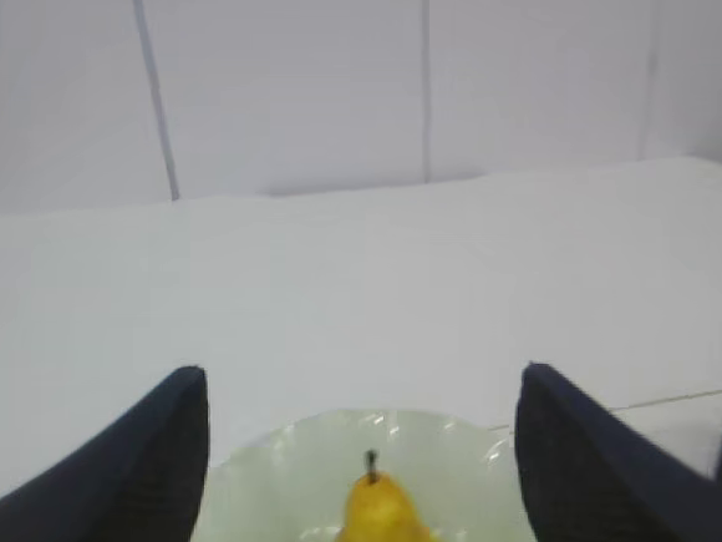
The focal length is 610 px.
- point 559,456 distance to camera: 10 cm
- nearer item, point 570,343 vs point 186,518: Point 186,518
- farther object (point 76,486 | point 67,109): Point 67,109
- depth order point 311,472 vs point 596,44 - farther: Point 596,44
- direct distance point 186,518–point 311,472: 25 cm
